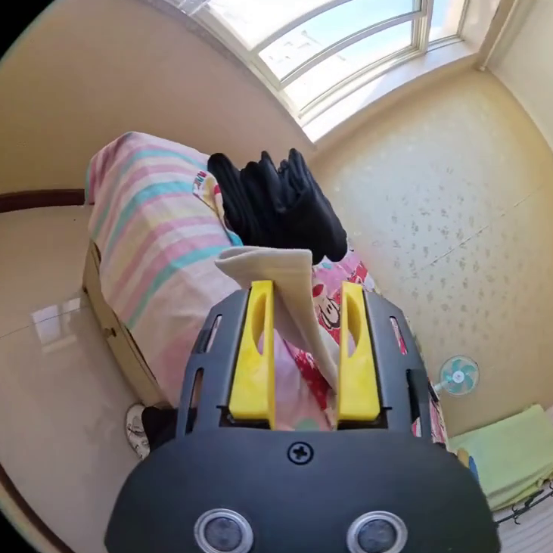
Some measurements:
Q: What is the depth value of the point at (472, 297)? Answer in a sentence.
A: The camera is 1.5 metres from the point at (472, 297).
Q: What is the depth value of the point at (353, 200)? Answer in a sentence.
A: The camera is 1.9 metres from the point at (353, 200).
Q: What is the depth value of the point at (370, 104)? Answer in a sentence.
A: The camera is 1.4 metres from the point at (370, 104).
